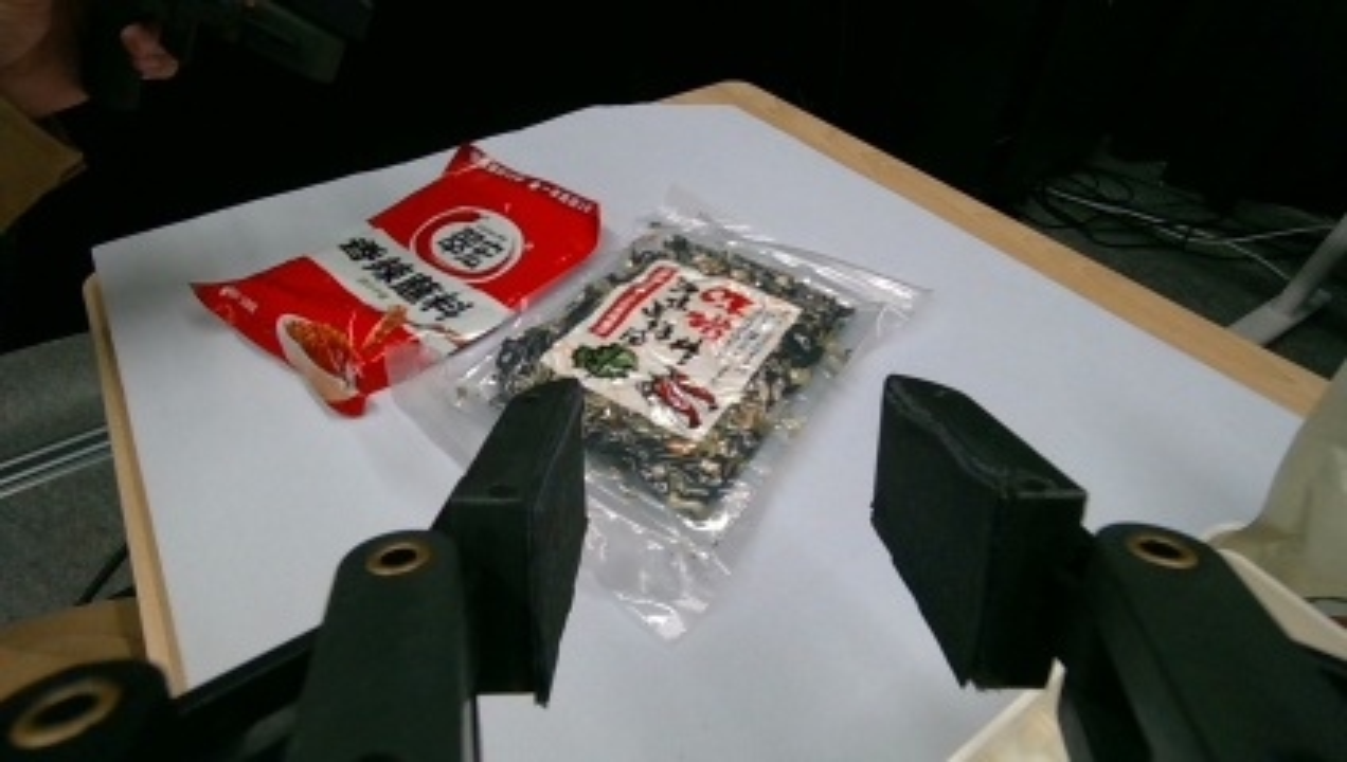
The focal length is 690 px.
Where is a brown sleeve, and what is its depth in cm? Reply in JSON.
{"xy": [39, 160], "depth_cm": 36.9}
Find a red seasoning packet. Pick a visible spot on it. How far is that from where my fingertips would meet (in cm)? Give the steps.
Where the fingertips would meet: pixel (727, 422), depth ≈ 11.2 cm
Red seasoning packet: pixel (433, 274), depth ≈ 44.1 cm
Forward = object depth - fingertip depth = 44.1 - 11.2 = 32.9 cm
Right of the fingertips ≈ -16.1 cm
Down from the fingertips ≈ -7.5 cm
Distance = √(forward² + right² + down²) = √(32.9² + (-16.1)² + (-7.5)²) = 37.4 cm
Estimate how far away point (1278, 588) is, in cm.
21.4
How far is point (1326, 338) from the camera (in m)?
1.436
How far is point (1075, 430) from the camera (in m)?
0.357
